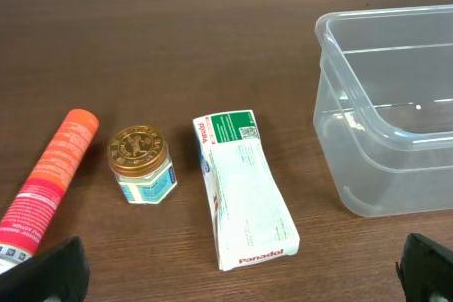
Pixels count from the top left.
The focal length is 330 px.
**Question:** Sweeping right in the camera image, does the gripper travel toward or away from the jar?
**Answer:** away from

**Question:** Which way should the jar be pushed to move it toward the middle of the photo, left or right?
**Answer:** right

